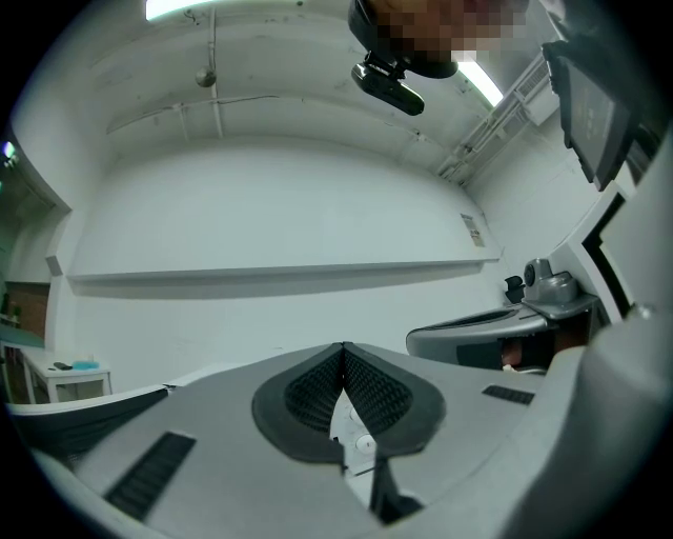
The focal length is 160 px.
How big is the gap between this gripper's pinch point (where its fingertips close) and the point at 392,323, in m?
1.221

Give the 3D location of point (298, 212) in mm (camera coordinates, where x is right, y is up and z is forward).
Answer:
(-309, 424, 1132)

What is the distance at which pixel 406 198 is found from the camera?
159.7 cm

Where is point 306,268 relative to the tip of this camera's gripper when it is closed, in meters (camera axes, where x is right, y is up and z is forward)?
(-0.230, 0.051, 0.951)

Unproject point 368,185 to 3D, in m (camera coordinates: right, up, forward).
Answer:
(0.293, 0.833, 1.476)

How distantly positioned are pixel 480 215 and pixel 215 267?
3679 millimetres

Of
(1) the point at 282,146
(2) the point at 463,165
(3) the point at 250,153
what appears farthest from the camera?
(2) the point at 463,165

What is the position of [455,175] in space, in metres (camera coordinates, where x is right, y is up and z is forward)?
(2.035, 1.635, 2.170)

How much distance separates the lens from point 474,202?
229.1 cm

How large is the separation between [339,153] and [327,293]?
155.1cm

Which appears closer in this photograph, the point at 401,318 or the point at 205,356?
the point at 205,356

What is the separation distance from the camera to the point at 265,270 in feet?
3.175

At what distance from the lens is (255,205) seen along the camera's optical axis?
1048mm

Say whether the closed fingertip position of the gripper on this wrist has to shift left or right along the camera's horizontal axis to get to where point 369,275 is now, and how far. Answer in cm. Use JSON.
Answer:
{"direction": "right", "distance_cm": 24.2}

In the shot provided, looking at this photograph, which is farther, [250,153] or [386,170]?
[386,170]

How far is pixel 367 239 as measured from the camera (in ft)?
4.008

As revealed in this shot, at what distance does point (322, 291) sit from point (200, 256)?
853 mm

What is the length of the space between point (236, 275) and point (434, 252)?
5.594 ft

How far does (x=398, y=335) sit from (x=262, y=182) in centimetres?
165.6

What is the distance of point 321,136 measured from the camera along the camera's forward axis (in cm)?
155.6

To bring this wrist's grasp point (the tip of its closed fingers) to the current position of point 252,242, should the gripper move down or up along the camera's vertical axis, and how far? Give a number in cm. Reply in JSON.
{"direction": "up", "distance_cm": 22.3}

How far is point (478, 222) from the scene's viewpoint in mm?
2077

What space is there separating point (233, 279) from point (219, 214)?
0.482m

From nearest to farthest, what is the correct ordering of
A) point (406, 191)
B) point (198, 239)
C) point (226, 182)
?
point (198, 239) → point (226, 182) → point (406, 191)

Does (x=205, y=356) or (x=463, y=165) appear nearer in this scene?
(x=205, y=356)

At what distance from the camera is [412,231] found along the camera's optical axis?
1423 millimetres

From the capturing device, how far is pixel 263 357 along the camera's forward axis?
0.857 metres
